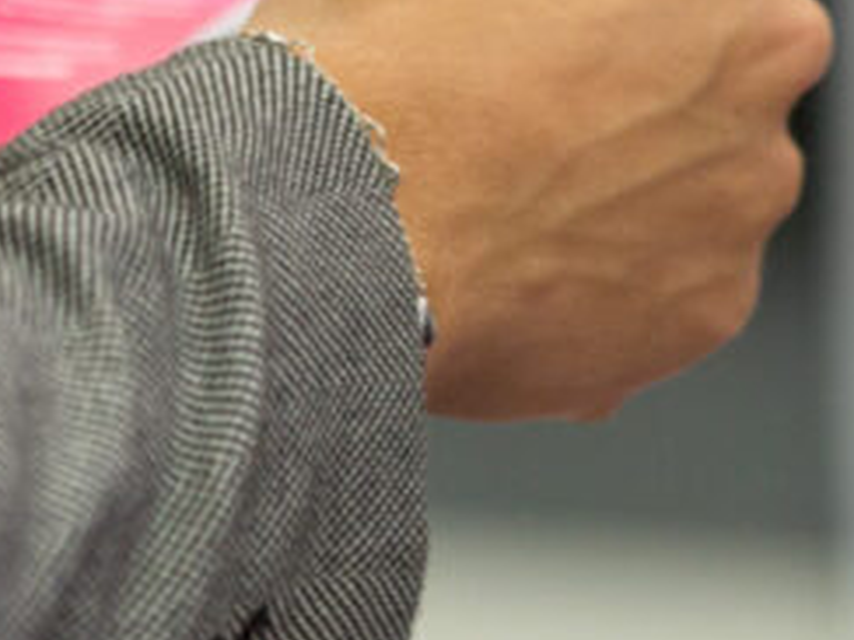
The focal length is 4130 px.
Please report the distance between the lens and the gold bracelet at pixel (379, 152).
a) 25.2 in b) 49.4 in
a
